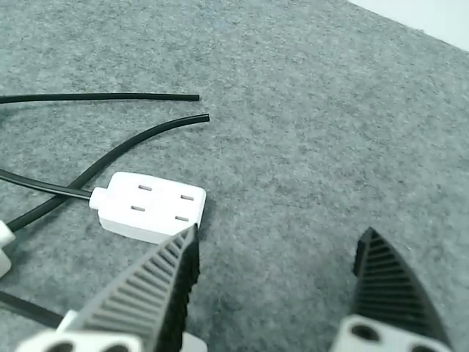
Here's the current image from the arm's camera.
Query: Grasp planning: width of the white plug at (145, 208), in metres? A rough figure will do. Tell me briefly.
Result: The width of the white plug at (145, 208) is 0.03 metres.
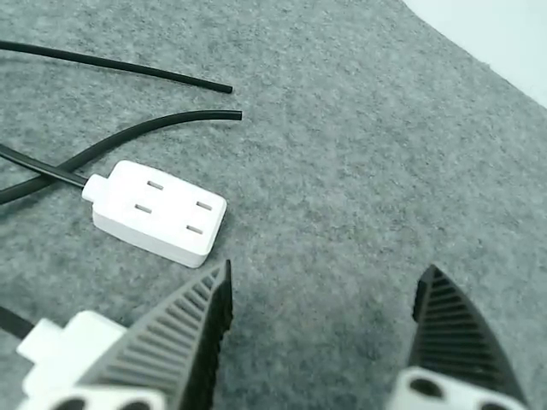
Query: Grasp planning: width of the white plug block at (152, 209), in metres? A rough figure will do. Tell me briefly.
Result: The width of the white plug block at (152, 209) is 0.03 metres.
